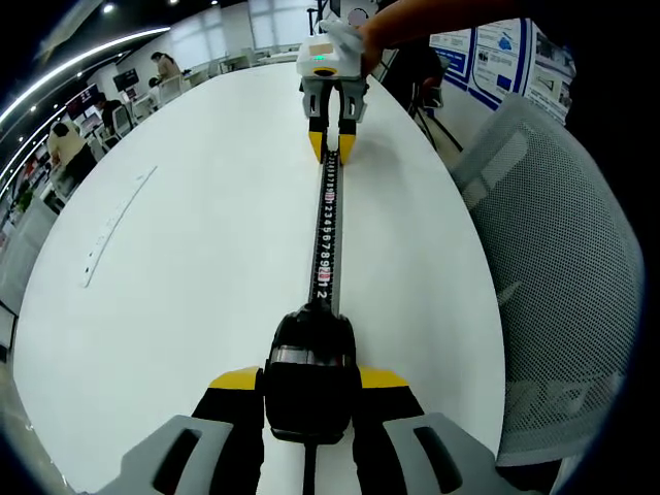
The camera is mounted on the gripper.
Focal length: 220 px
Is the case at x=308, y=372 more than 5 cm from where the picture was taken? yes
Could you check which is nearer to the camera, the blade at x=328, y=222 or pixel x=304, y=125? the blade at x=328, y=222
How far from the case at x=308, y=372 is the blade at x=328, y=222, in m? roughly 0.179 m
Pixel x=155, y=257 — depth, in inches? roughly 9.2 in
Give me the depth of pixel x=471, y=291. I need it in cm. roughly 19.0 cm
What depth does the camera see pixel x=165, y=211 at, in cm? roughly 27.8 cm
